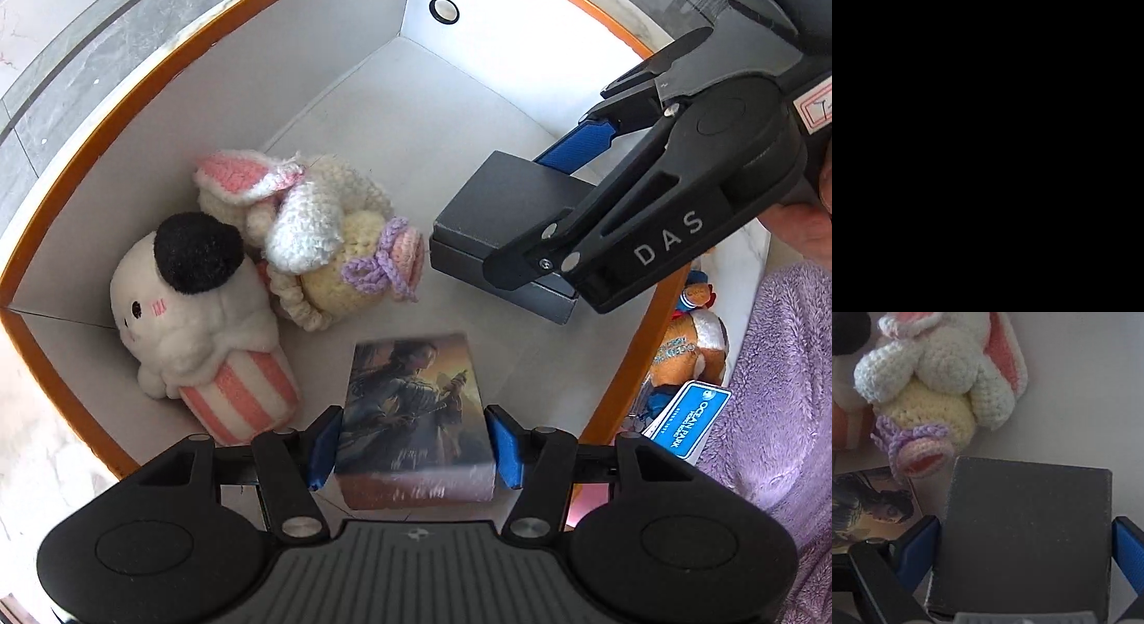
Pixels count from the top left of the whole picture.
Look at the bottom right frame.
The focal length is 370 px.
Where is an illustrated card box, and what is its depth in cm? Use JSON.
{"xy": [836, 508], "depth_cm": 17.1}
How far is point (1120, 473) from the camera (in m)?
0.189
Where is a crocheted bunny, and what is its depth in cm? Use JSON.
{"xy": [945, 360], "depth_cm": 16.0}
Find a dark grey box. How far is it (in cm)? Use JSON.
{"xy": [1028, 527], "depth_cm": 12.9}
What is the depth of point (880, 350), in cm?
15.5
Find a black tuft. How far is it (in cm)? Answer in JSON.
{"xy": [842, 336], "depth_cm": 16.7}
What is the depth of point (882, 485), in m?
0.188
